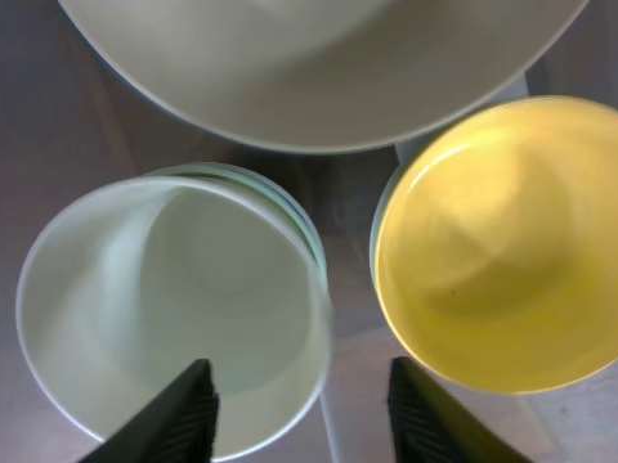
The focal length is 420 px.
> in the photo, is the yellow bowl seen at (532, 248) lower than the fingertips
No.
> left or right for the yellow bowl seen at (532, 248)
Confirmed: right.
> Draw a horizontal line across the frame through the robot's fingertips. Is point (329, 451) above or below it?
In the frame, point (329, 451) is below the robot's fingertips.
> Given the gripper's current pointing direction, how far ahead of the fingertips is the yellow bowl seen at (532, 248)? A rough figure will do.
About 11 cm, forward only.
